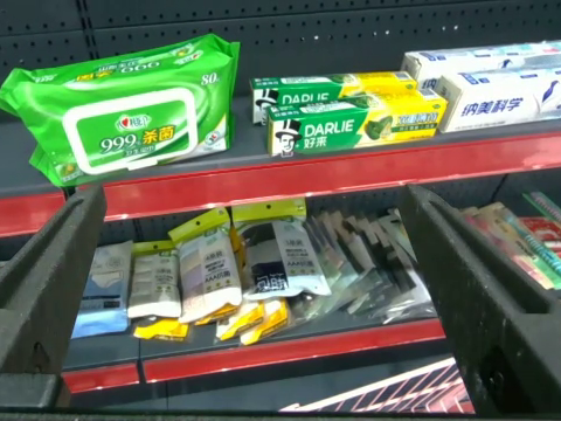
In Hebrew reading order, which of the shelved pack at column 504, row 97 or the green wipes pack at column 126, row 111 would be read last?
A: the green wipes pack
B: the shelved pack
A
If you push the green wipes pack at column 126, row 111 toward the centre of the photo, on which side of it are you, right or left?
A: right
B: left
B
